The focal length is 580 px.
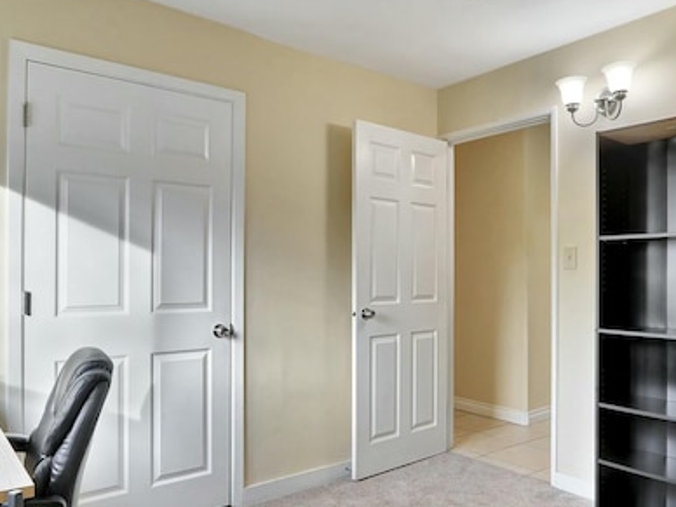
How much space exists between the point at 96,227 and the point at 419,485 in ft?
7.10

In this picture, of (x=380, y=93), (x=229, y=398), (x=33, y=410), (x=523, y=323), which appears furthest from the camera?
(x=523, y=323)

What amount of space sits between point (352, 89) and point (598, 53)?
1.38 m

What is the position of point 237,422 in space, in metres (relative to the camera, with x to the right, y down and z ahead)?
(-0.51, 0.88, 2.99)

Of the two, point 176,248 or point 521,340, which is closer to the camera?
point 176,248

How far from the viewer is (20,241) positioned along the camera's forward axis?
8.06ft

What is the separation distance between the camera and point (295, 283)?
3.29 meters

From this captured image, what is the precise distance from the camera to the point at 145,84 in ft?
9.22

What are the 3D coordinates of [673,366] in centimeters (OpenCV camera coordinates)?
(160, 54, 268)

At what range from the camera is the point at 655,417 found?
248 cm

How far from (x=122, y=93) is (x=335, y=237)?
4.46ft

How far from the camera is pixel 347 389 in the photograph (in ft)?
11.5

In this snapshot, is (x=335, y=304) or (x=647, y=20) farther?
(x=335, y=304)

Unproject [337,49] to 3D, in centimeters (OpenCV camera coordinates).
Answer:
(0, -114, 338)

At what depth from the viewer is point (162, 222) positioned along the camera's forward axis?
2823 mm

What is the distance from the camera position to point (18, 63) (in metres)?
2.50

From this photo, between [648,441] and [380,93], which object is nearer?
[648,441]

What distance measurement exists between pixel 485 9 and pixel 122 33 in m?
1.69

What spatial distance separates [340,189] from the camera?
3518 mm

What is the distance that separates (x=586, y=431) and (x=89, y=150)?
283cm

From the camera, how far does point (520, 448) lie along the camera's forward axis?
3.93 metres

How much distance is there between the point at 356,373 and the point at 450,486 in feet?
2.71

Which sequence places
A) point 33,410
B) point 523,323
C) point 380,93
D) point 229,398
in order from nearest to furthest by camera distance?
point 33,410 < point 229,398 < point 380,93 < point 523,323
